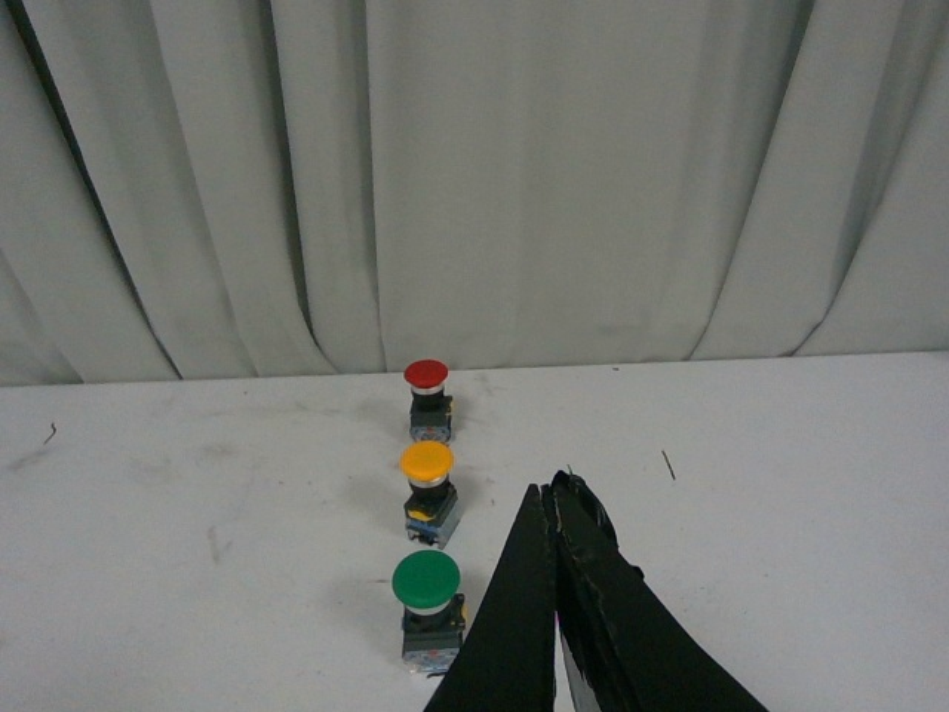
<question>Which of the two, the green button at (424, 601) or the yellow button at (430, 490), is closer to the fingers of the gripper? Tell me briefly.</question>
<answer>Closest is the green button.</answer>
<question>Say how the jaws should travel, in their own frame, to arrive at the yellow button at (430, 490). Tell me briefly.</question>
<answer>Shift 41 mm left, 220 mm down and 244 mm forward.</answer>
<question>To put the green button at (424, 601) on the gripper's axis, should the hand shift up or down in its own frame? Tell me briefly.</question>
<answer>Go down.</answer>
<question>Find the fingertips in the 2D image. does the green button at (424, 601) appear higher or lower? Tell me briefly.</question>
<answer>In the 2D image, the green button at (424, 601) appears lower than the fingertips.</answer>
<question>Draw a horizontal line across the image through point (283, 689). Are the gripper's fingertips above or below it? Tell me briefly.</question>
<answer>The gripper's fingertips appear above point (283, 689) in the image.</answer>
